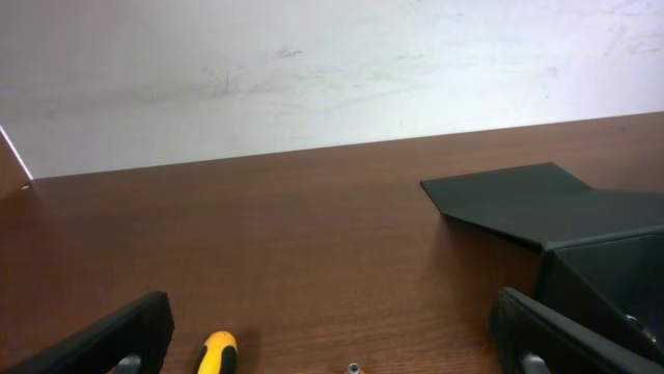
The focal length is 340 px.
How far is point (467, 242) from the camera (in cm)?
36.9
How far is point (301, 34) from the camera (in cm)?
54.3
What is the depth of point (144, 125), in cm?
59.5
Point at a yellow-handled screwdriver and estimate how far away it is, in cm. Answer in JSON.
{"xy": [218, 358], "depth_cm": 23.7}
